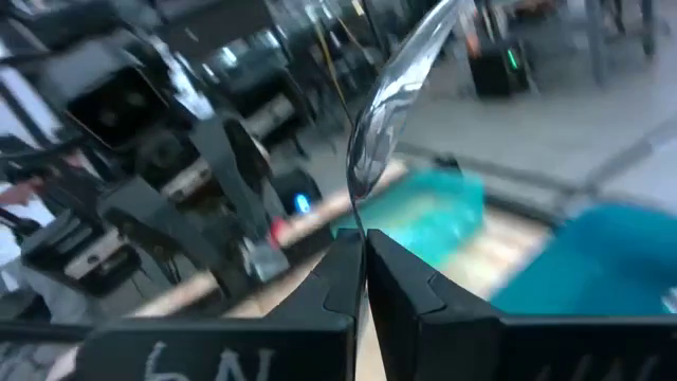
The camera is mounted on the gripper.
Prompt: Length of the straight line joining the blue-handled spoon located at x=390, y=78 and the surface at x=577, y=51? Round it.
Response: Best guess: 4.17 m.

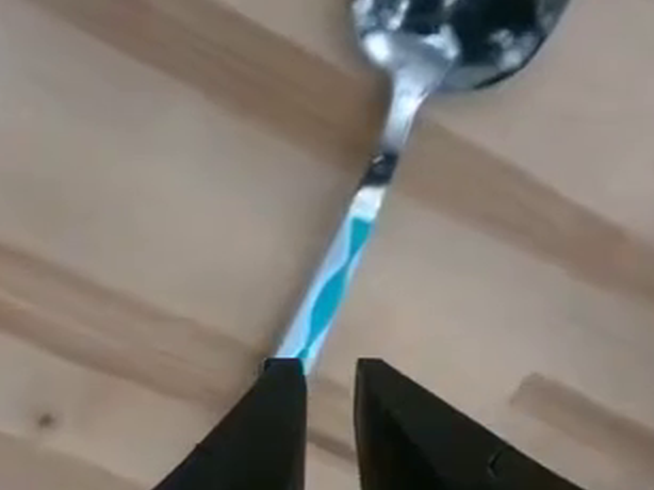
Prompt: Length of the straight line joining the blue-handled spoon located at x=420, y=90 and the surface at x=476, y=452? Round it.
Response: Best guess: 0.09 m.

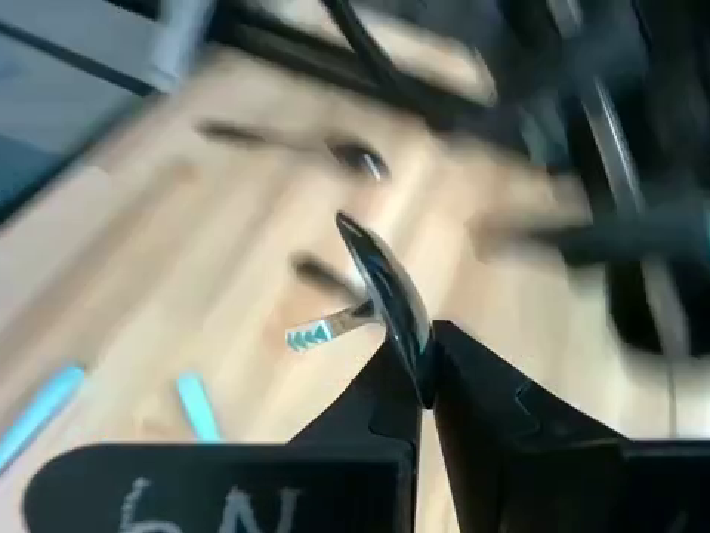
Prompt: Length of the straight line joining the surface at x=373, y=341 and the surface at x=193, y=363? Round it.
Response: Best guess: 0.14 m.

